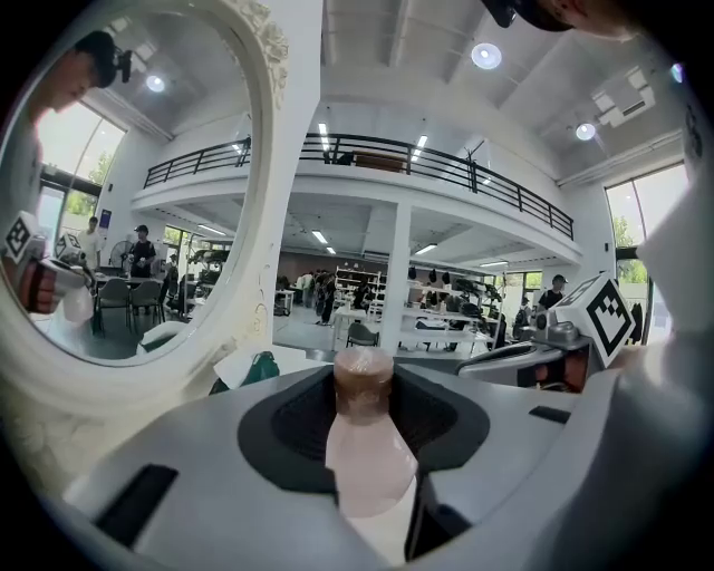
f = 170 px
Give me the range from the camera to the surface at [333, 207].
9.6 feet, roughly.
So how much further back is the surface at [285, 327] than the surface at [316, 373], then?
I'd say 12.2 feet.
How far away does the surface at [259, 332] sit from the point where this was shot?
The camera is 1.4 feet from the surface at [259, 332].
